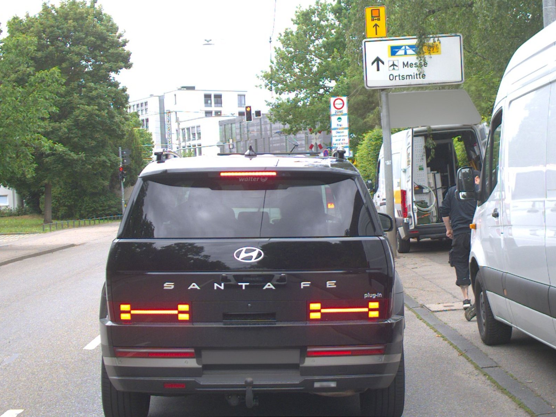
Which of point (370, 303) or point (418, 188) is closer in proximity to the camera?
point (370, 303)

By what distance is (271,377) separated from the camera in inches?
265

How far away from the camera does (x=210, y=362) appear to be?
6432 millimetres

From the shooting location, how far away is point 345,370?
668cm

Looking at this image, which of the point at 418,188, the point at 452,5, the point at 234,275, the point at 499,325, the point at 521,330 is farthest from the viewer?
the point at 452,5

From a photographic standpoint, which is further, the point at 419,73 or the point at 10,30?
the point at 10,30

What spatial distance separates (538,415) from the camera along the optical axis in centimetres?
780

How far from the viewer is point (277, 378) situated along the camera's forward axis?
22.1 ft

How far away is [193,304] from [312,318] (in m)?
0.67

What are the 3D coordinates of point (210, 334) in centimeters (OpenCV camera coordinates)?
(-38, 69, 661)

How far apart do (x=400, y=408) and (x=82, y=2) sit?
56400mm

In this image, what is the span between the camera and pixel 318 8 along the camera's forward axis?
6301 cm

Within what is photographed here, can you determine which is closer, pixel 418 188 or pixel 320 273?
pixel 320 273

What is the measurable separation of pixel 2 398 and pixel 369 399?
314cm

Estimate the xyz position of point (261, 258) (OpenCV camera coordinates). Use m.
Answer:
(-0.09, 0.27, 6.54)

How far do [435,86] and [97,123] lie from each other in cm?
4226

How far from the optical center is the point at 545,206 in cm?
812

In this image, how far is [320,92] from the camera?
6337 cm

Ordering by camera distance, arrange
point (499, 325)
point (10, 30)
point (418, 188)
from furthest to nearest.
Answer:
point (10, 30)
point (418, 188)
point (499, 325)

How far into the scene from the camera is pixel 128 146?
238ft

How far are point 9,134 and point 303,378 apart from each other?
103 ft

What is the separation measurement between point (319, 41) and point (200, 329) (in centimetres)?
5689

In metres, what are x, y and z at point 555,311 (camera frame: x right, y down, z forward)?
(1.86, 0.69, 7.97)
